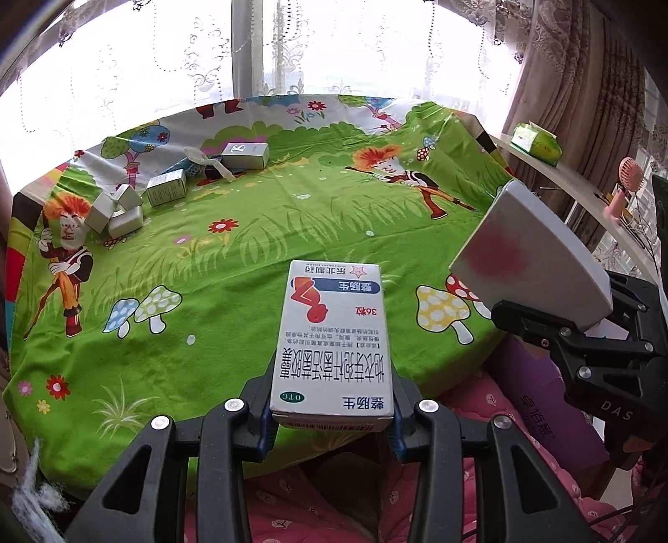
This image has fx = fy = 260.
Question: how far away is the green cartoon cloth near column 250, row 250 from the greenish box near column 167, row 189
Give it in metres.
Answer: Roughly 0.238 metres in a straight line.

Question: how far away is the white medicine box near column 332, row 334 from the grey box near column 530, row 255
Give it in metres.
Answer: Roughly 0.105 metres in a straight line.

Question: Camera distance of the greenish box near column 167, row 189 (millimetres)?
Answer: It's 353 millimetres away.

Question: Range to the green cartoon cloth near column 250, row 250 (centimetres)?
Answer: It's about 28.1 centimetres away.

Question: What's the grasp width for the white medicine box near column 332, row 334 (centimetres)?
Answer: 4.0 centimetres wide.

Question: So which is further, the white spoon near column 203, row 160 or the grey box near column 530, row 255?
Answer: I'd go with the white spoon.

